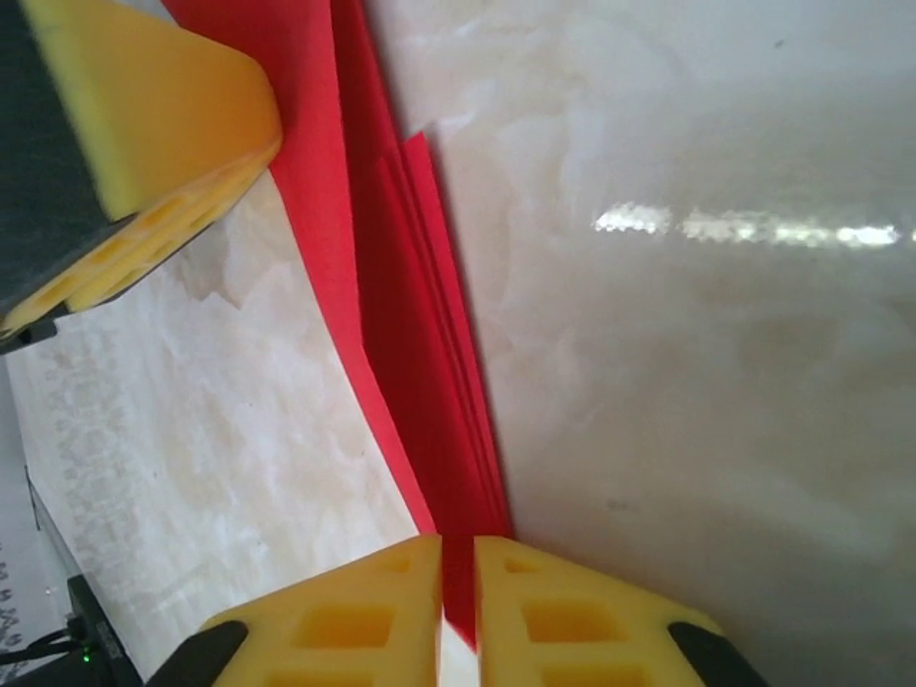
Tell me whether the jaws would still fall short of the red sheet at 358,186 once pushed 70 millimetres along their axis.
No

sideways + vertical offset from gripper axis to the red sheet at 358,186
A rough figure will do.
18 millimetres left, 55 millimetres up

